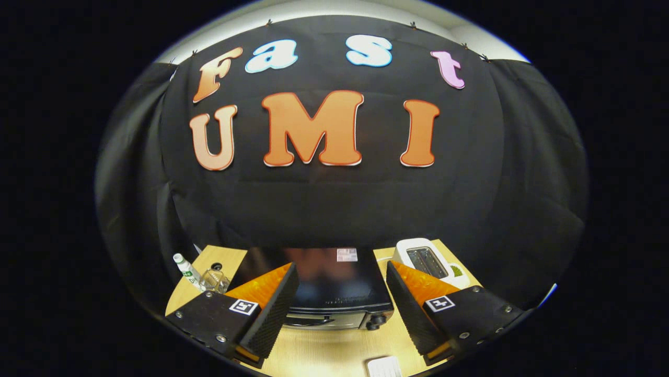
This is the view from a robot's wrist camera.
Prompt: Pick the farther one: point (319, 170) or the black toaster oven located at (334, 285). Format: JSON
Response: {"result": "point (319, 170)"}

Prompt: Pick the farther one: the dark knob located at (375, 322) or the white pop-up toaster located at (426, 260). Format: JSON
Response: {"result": "white pop-up toaster"}

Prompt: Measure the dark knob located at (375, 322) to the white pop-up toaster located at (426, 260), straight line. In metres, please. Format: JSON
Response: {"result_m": 0.232}

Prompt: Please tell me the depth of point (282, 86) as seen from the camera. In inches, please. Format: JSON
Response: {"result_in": 17.6}

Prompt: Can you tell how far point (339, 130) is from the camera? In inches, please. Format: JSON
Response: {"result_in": 20.4}

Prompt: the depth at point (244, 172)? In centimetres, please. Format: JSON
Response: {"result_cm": 56.4}

